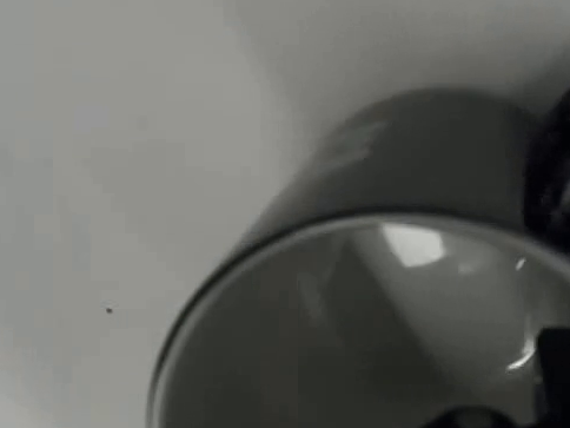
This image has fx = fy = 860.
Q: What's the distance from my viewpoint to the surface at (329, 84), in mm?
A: ~222 millimeters
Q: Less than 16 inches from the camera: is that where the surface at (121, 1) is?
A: yep
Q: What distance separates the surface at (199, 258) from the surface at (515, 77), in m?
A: ~0.102 meters
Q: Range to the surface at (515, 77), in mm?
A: ~206 millimeters
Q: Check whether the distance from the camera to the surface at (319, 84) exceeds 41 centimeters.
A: nope
